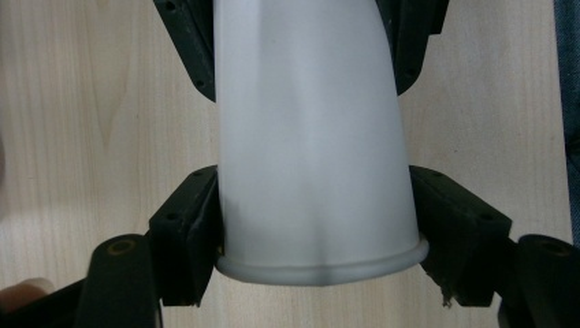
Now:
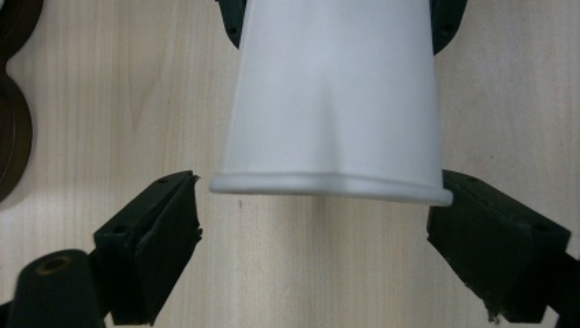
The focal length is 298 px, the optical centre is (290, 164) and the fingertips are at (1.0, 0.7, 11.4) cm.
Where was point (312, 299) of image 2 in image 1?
[294, 300]
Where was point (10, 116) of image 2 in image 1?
out of view
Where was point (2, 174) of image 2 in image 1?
out of view
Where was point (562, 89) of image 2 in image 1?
[518, 82]
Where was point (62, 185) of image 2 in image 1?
[36, 207]
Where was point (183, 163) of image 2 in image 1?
[159, 177]
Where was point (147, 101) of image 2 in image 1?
[115, 117]
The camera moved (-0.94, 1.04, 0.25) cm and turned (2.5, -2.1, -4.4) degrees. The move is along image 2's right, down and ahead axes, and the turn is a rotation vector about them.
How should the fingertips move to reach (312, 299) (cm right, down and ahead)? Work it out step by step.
Match in image 1: (294, 300)
Lens distortion: small
Corrected for the turn = (294, 300) rotated by (-2.5, 2.1, 4.4) degrees = (294, 316)
Parallax in x = 294 - 312 = -18 px
Pixels from centre = 294 - 290 = 4 px
Depth = (focal length * move right - pixels from centre * move ahead) / parallax = (298 * (-0.94) - 4 * 0.25) / (-18) = (-280.12 - 1) / (-18) = -281.12 / (-18) = 15.6 cm
Right of the camera = (x - centre x) * depth / focal length = (312 - 290) * 15.6 / 298 = 1.2 cm
Down from the camera = (y - centre y) * depth / focal length = (299 - 164) * 15.6 / 298 = 7.1 cm
Offset = (right, down, depth) - fingertips = (1.2, 7.1, 15.6) - (1.0, 0.7, 11.4) = (0.2, 6.4, 4.2) cm
Is that point where the fingertips would close? no
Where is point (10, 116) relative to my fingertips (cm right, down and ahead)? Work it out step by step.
Match in image 1: out of view, so can't triangulate
Estimated depth ≈ 19.0 cm
Right of the camera ≈ -18.0 cm
Down from the camera ≈ -3.1 cm
Offset = (right, down, depth) - fingertips = (-18.0, -3.1, 19.0) - (1.0, 0.7, 11.4) = (-19.0, -3.8, 7.6) cm
Is that point where the fingertips would close? no
